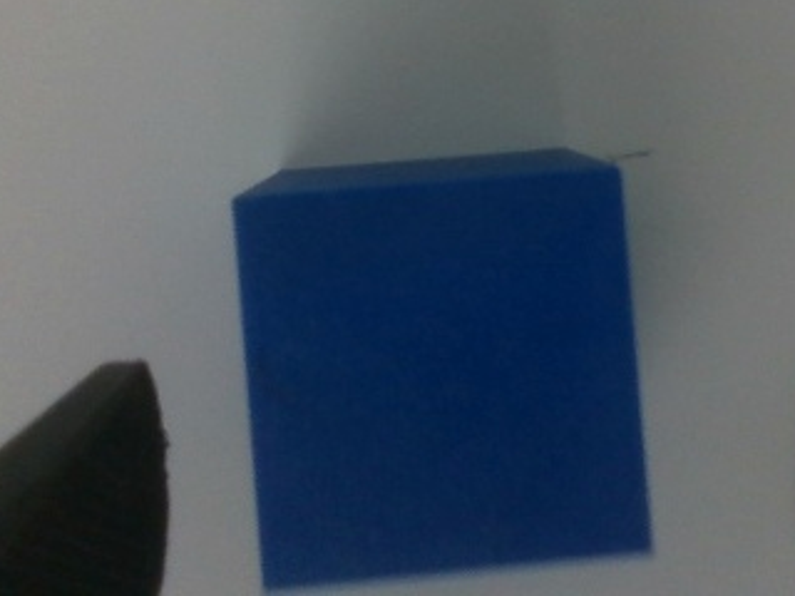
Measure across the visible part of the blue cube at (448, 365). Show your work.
True size ≈ 4.7 cm
Opposite edges: (249, 381), (635, 351)
Apparent size = √((635 - 249)² + (381 - 351)²) = 387 px
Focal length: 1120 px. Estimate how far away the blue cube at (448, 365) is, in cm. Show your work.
Depth = focal length · true size / apparent size = 1120 · 4.7 / 387 = 13.6 cm
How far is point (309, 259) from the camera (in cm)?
13.5
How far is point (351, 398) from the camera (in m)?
0.13
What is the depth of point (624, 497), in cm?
13.7
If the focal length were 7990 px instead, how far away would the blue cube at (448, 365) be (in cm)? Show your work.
Depth = focal length · true size / apparent size = 7990 · 4.7 / 387 = 97.0 cm
